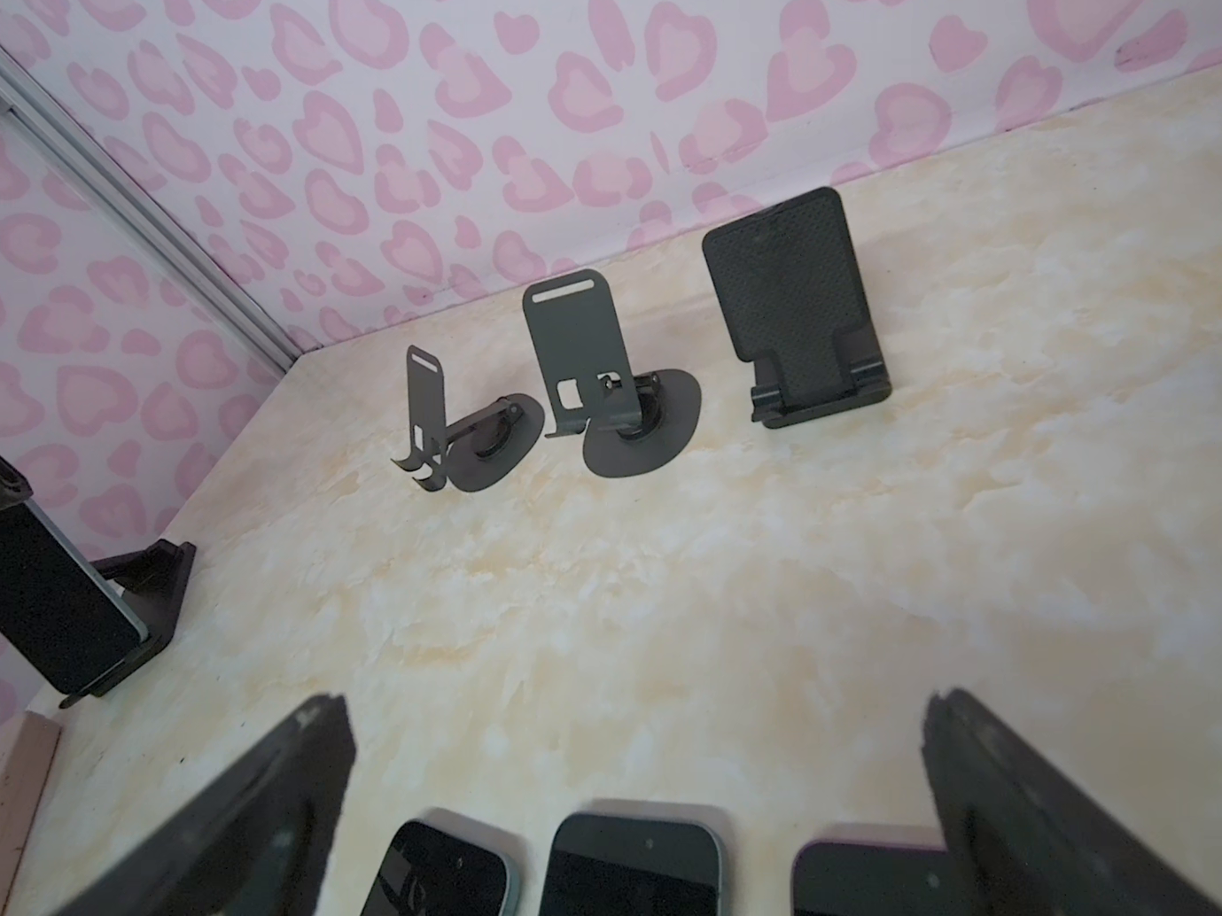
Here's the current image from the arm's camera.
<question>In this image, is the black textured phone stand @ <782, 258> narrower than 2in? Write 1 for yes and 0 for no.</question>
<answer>0</answer>
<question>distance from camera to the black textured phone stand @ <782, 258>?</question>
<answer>Roughly 29.2cm</answer>
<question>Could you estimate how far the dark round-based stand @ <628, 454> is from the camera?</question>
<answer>Roughly 36.9cm</answer>
